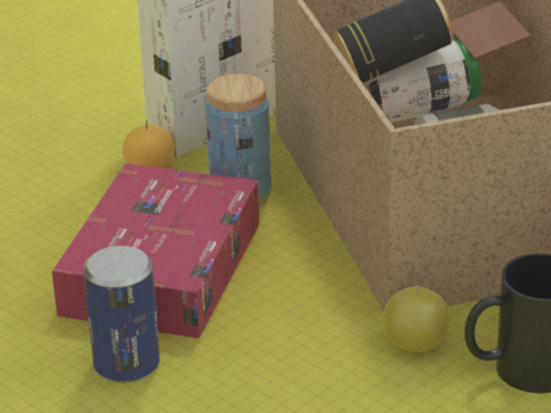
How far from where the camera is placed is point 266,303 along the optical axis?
173.7 centimetres

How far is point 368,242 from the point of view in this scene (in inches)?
68.06

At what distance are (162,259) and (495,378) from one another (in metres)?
0.36

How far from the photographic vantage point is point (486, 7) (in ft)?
6.43

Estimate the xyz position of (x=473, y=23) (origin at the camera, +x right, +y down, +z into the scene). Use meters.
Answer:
(0.230, -0.213, 1.945)

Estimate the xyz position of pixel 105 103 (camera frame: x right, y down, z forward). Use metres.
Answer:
(-0.213, -0.129, 2.101)

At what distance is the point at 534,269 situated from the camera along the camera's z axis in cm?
161.6

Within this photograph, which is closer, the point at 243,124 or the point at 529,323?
the point at 529,323

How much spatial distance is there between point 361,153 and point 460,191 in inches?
4.47

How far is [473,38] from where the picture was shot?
192.7cm

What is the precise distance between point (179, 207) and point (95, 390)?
251 millimetres

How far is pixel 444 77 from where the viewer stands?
190.5cm

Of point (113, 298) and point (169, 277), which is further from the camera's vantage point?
point (169, 277)

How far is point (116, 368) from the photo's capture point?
1.62 metres

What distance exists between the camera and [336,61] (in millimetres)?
1728

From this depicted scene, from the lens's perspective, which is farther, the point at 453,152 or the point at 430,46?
the point at 430,46

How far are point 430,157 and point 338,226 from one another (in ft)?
0.78

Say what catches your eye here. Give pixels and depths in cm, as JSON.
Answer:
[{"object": "box", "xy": [176, 237], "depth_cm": 174.0}, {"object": "mug", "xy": [520, 324], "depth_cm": 156.8}]
